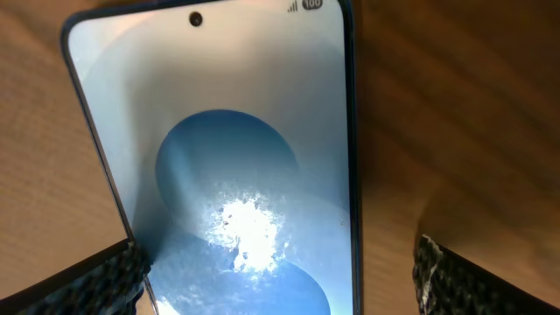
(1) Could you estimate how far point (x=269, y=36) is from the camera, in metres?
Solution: 0.075 m
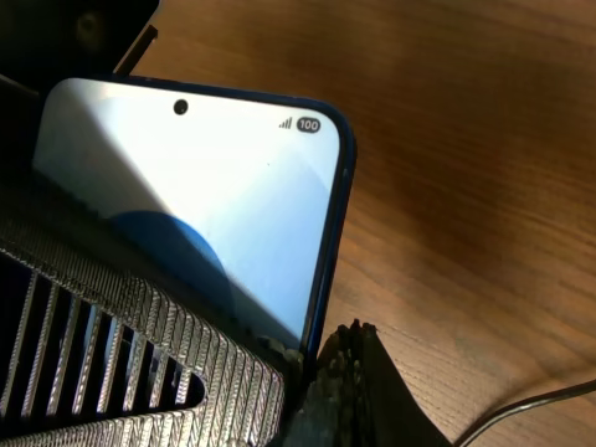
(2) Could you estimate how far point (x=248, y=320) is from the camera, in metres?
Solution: 0.083 m
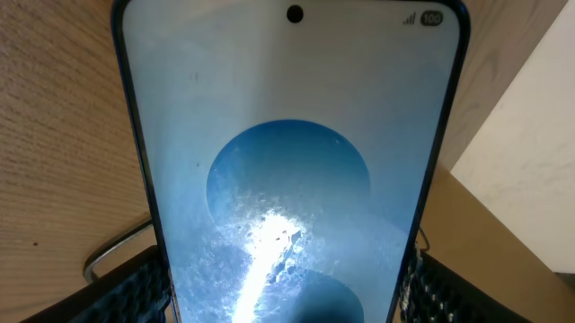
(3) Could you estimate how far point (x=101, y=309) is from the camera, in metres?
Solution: 0.065 m
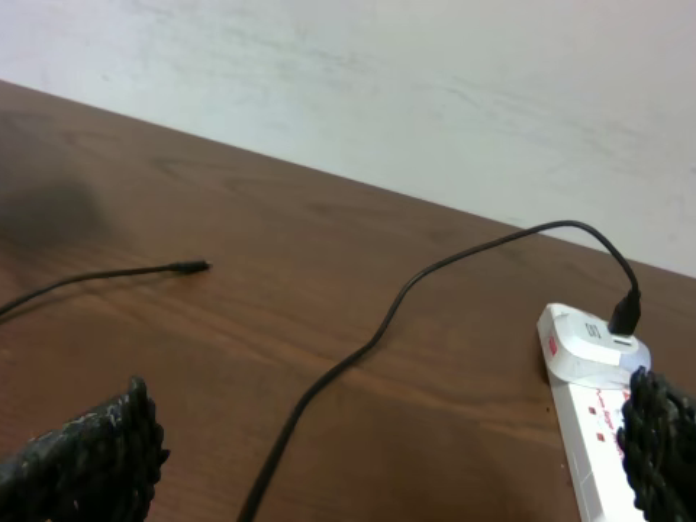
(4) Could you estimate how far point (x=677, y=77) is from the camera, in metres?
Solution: 0.485 m
